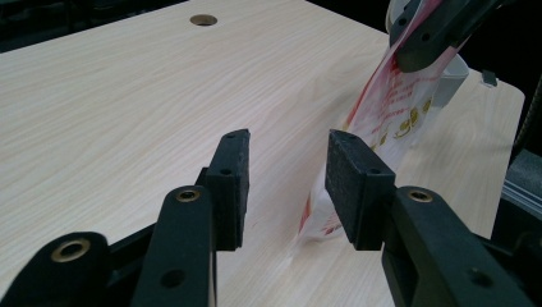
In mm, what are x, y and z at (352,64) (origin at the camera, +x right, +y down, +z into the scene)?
(134, -147, 458)

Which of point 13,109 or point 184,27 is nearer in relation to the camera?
point 13,109

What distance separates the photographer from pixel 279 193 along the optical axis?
27.4 cm

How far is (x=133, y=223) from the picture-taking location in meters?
0.24

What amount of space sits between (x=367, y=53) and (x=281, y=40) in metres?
0.15

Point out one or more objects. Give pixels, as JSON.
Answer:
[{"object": "packet", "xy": [385, 122]}]

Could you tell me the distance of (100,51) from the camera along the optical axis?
39.9cm

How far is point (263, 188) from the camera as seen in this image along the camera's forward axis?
0.28 metres

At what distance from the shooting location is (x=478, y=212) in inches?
11.29

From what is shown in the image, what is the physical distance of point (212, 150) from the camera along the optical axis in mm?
301

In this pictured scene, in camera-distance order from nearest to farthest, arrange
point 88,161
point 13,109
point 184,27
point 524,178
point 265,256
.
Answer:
1. point 265,256
2. point 88,161
3. point 13,109
4. point 184,27
5. point 524,178

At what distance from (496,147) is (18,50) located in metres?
0.66

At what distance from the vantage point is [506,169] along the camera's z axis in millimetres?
335

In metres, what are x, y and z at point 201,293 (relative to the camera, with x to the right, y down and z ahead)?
(-0.012, 0.024, 0.047)

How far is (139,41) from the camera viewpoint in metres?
0.43

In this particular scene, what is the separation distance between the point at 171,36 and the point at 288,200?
34.8 centimetres

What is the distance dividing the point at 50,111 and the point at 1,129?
4.5 cm

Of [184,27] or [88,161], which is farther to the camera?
[184,27]
